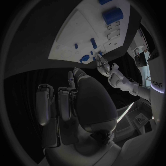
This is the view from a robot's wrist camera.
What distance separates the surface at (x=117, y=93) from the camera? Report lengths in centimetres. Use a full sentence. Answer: Relative to the camera, the surface at (x=117, y=93) sits at a depth of 90.3 centimetres.
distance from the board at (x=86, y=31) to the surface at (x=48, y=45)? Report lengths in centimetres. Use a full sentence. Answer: The vector from the board at (x=86, y=31) to the surface at (x=48, y=45) has a length of 15.3 centimetres.
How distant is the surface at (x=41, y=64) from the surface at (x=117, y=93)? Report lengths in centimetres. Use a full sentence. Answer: The surface at (x=117, y=93) and the surface at (x=41, y=64) are 132.5 centimetres apart.
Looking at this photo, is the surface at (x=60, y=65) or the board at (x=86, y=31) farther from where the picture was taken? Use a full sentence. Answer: For the surface at (x=60, y=65) versus the board at (x=86, y=31), the deeper object is the surface at (x=60, y=65).
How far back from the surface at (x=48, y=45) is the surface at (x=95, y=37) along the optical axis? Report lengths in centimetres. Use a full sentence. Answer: The offset in depth of the surface at (x=95, y=37) relative to the surface at (x=48, y=45) is 2.5 centimetres.
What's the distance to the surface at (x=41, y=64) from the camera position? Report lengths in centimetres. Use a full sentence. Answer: In camera coordinates, the surface at (x=41, y=64) has a depth of 20.3 centimetres.
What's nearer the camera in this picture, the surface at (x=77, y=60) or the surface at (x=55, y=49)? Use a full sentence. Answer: Comparing the surface at (x=77, y=60) and the surface at (x=55, y=49), the smaller distance from the camera belongs to the surface at (x=55, y=49).
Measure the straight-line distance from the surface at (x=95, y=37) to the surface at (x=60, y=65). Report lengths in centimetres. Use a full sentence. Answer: The distance from the surface at (x=95, y=37) to the surface at (x=60, y=65) is 28.1 centimetres.
